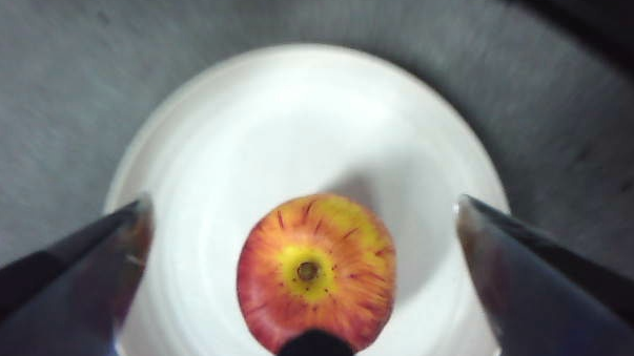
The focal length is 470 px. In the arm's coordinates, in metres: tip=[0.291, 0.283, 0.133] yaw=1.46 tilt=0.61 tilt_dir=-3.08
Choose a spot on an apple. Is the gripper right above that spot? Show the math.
Apple: at (317, 285)
Where the gripper would land: (323, 214)
Error right in the image ≈ -0.003 m
Error up in the image ≈ -0.027 m
Image right, in the arm's axes = (cos(yaw), sin(yaw)) = (cos(1.46), sin(1.46)) = (0.111, 0.994)
Image up, in the arm's axes = (-sin(yaw), cos(yaw)) = (-0.994, 0.111)
Move = error right * image right + error up * image up = -0.003 * (0.111, 0.994) + (-0.027) * (-0.994, 0.111) = (0.027, -0.006) m
Goal = tip + move = (0.291, 0.283) + (0.027, -0.006) = (0.318, 0.277) m
Length of the move = sqrt(0.027^2 + (-0.006)^2) = 0.028 m
Lined up (within 0.02 m)? 0.028 >= 0.02, so no
